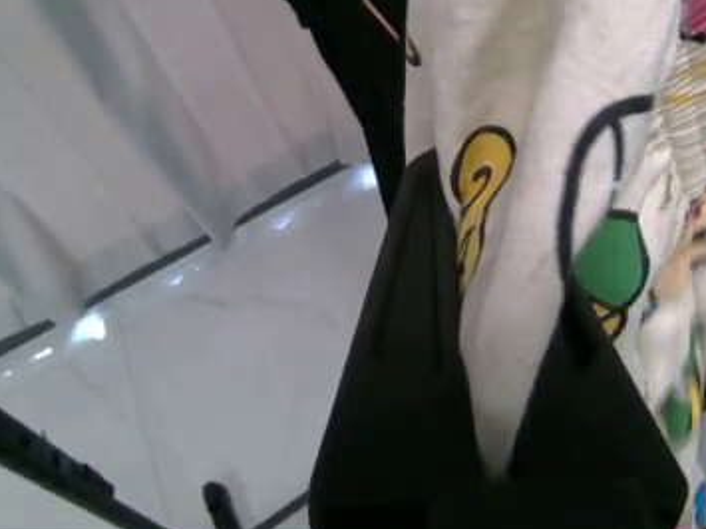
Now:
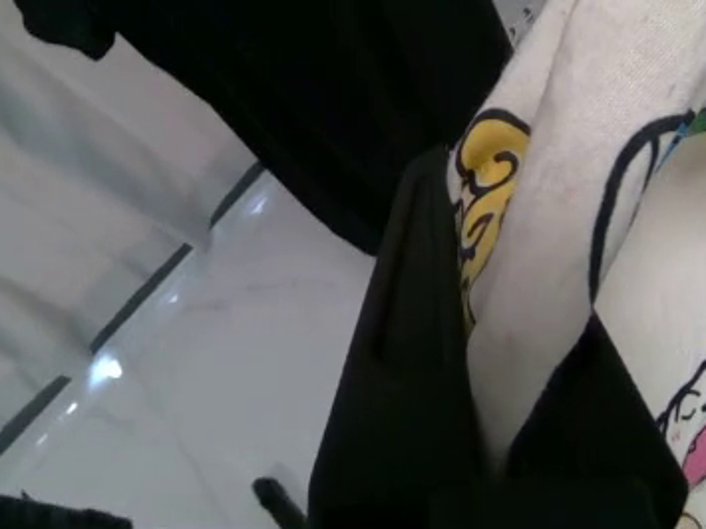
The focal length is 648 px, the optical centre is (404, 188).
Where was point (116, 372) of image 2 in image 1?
[99, 334]
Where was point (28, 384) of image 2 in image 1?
[16, 318]
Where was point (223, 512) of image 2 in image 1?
[167, 506]
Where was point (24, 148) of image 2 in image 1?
[102, 104]
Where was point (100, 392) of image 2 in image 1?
[79, 348]
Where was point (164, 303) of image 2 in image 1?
[167, 283]
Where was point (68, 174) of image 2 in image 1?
[129, 139]
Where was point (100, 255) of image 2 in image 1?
[127, 220]
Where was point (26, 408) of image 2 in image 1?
[5, 340]
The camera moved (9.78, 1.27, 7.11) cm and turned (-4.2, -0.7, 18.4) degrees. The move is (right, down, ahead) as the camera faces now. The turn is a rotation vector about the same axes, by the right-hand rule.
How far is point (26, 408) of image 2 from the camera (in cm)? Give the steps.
In image 1: (5, 340)
Lens distortion: small
With the camera's turn undone = (5, 340) rotated by (4.2, 0.7, -18.4) degrees = (83, 403)
Disparity in x = 83 - 26 = 57 px
Pixels from centre = 83 - 404 = -321 px
Depth = (focal length * move right - pixels from centre * move ahead) / disparity = (648 * 9.78 - (-321) * 7.11) / 57 = (6337.44 - (-2282.31)) / 57 = 8619.75 / 57 = 151.2 cm
